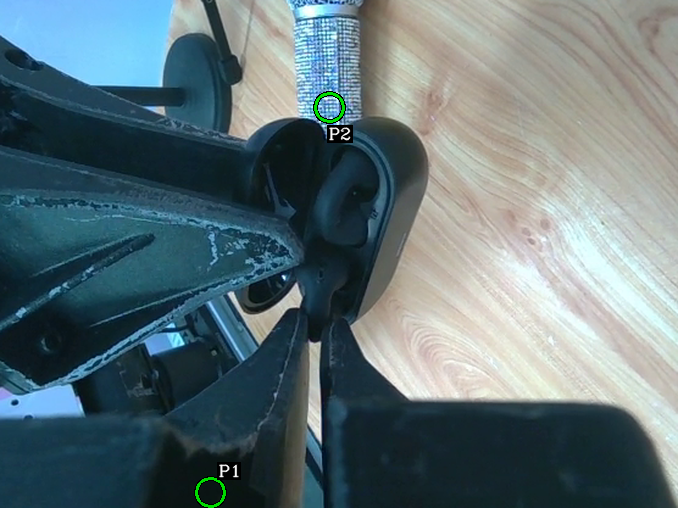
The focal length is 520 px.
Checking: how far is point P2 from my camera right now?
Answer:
30.6 centimeters
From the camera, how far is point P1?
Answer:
4.9 centimeters
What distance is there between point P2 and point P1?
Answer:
27.8 centimeters
